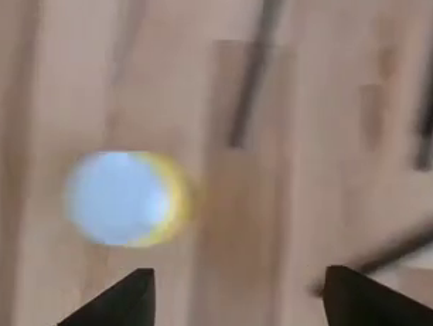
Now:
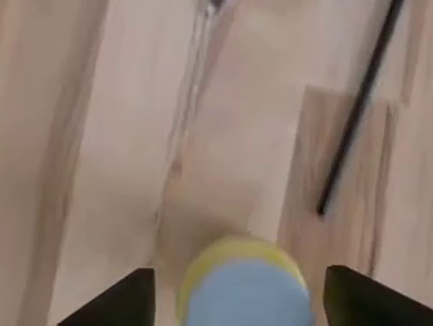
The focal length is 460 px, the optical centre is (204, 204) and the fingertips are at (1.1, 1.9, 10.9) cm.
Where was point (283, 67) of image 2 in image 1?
[193, 25]
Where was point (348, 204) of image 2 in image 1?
[259, 138]
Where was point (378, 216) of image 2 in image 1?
[285, 145]
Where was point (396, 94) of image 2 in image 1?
[292, 39]
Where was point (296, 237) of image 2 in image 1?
[217, 170]
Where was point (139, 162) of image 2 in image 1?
[81, 117]
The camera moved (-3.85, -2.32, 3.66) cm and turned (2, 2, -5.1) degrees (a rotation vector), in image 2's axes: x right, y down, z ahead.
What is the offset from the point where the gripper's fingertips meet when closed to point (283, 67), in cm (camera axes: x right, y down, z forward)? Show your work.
Same point in image 1: (193, 25)
Lens distortion: small
With the camera's turn undone = (193, 25) rotated by (-2, -2, 5.1) degrees = (192, 42)
Disparity in x = 192 − 283 = -91 px
Pixels from centre = 192 − 204 = -12 px
Depth = (focal length × move right − pixels from centre × move ahead) ÷ disparity = (460 × (-3.85) − (-12) × 3.66) ÷ (-91) = (-1771 − (-43.92)) ÷ (-91) = -1727.08 ÷ (-91) = 19.0 cm
Right of the camera = (x − centre x) × depth ÷ focal length = (283 − 204) × 19.0 ÷ 460 = 3.3 cm
Down from the camera = (y − centre y) × depth ÷ focal length = (67 − 204) × 19.0 ÷ 460 = -5.7 cm
Offset = (right, down, depth) − fingertips = (3.3, -5.7, 19.0) − (1.1, 1.9, 10.9) = (2.2, -7.6, 8.1) cm
Between the fingers? no
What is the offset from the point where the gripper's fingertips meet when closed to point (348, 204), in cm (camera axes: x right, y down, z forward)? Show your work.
Same point in image 1: (259, 138)
Lens distortion: small
With the camera's turn undone = (259, 138) rotated by (-2, -2, 5.1) degrees = (247, 159)
Disparity in x = 247 − 348 = -101 px
Pixels from centre = 247 − 204 = 43 px
Depth = (focal length × move right − pixels from centre × move ahead) ÷ disparity = (460 × (-3.85) − 43 × 3.66) ÷ (-101) = (-1771 − 157.38) ÷ (-101) = -1928.38 ÷ (-101) = 19.1 cm
Right of the camera = (x − centre x) × depth ÷ focal length = (348 − 204) × 19.1 ÷ 460 = 6.0 cm
Down from the camera = (y − centre y) × depth ÷ focal length = (204 − 204) × 19.1 ÷ 460 = 0.0 cm
Offset = (right, down, depth) − fingertips = (6.0, 0.0, 19.1) − (1.1, 1.9, 10.9) = (4.9, -1.9, 8.2) cm
Between the fingers? no
